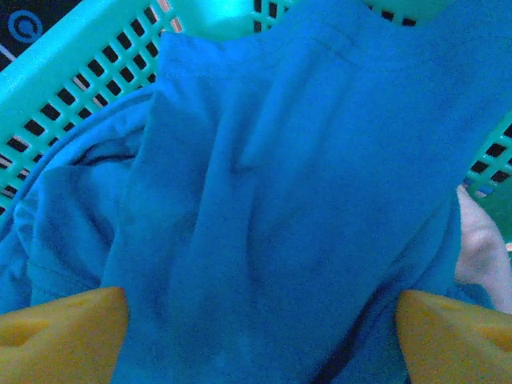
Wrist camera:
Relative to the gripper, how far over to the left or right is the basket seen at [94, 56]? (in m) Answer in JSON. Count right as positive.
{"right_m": -0.086}
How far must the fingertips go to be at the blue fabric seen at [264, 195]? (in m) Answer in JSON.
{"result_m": 0.035}
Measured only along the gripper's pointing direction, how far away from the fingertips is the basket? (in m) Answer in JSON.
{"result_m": 0.104}
